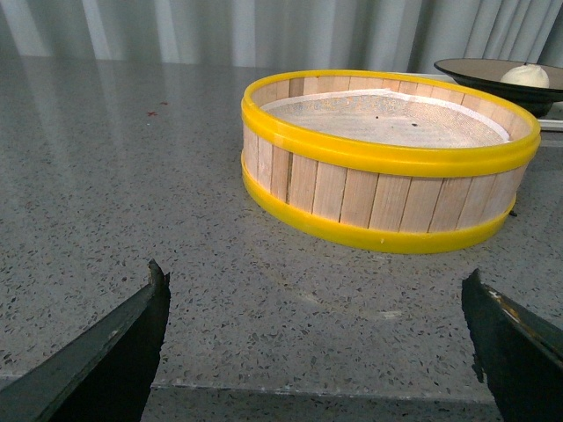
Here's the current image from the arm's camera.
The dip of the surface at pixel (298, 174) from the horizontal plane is 88 deg.
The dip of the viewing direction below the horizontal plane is 32 deg.
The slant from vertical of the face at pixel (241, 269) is 90 deg.
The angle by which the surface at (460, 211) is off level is 88 deg.
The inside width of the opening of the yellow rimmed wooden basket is 21.4 cm.
